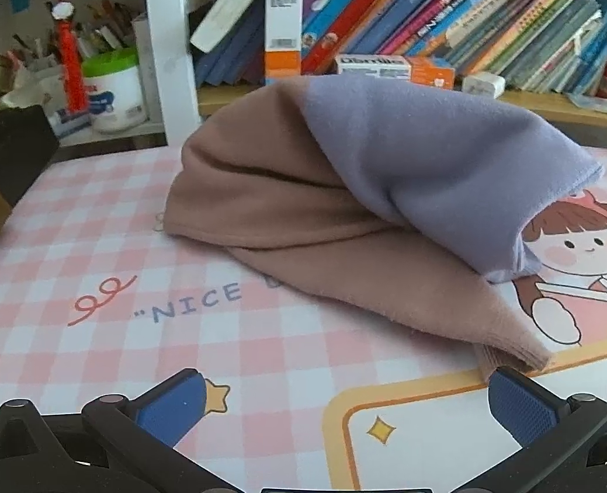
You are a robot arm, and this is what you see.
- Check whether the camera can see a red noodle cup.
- no
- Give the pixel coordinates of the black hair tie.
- can't see any black hair tie
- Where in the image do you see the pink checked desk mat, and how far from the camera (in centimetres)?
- column 55, row 273, 32.5 cm
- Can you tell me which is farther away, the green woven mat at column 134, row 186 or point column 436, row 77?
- no green woven mat visible
